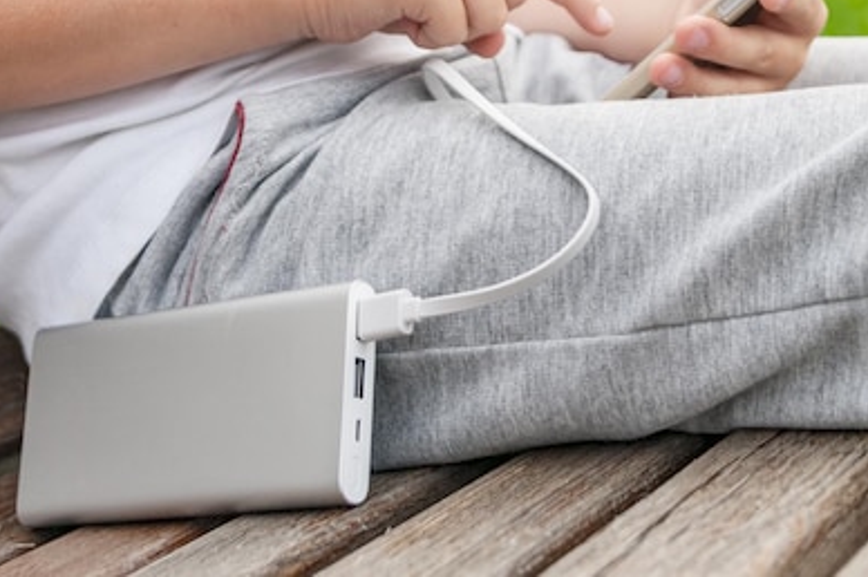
the power bank at (x=200, y=412) how wide
[cm]
The power bank at (x=200, y=412) has a width of 7.5 cm.
Looking at this picture, how long is the power bank at (x=200, y=412) (cm)?
Measured end to end, the power bank at (x=200, y=412) is approximately 12.9 cm.
Along the viewing direction, how far away is the power bank at (x=200, y=412) (cm)?
The scene depth at the power bank at (x=200, y=412) is 93.0 cm.
